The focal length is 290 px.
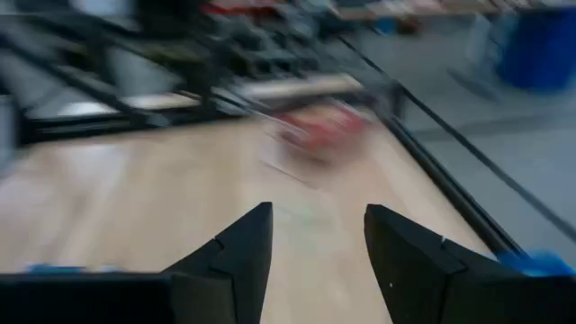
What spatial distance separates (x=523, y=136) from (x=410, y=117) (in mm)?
794

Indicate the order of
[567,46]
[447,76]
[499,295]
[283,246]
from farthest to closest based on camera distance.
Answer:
[447,76], [567,46], [283,246], [499,295]

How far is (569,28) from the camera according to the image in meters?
2.387

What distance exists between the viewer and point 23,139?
22.95 inches

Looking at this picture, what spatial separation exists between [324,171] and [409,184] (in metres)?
0.133

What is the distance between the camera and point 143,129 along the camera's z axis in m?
0.630

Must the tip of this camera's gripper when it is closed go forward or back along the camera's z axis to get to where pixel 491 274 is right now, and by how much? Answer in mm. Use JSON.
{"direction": "back", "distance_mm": 53}

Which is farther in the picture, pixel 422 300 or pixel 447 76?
pixel 447 76

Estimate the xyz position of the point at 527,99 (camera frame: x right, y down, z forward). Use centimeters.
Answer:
(216.5, -58.0, 258.1)

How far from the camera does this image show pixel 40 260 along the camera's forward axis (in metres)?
0.366

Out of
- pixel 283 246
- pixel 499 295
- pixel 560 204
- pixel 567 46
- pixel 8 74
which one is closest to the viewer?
pixel 499 295

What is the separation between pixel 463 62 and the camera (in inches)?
133.67

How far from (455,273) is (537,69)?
3.495 metres

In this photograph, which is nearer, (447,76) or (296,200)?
(296,200)

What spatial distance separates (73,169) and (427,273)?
63.4 centimetres

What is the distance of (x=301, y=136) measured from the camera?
0.479 meters

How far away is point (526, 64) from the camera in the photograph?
2.658 metres

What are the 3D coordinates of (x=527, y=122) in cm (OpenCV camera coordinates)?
(188.4, -31.9, 224.5)

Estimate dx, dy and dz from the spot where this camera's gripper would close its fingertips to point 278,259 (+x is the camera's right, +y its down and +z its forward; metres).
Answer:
(-0.024, 0.099, 0.241)

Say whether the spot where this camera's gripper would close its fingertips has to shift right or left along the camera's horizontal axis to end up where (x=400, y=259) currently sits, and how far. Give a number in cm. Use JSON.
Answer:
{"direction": "right", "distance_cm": 1.9}

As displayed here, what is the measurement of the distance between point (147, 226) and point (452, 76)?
3.498 m

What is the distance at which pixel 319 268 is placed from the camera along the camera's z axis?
1.104 ft

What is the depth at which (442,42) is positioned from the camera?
12.861 feet

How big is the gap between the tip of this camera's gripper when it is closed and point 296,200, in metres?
0.322

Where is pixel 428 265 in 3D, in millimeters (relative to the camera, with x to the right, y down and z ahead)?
(31, 23, 64)

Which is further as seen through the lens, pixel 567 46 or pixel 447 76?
pixel 447 76

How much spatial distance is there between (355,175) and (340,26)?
87.24 inches
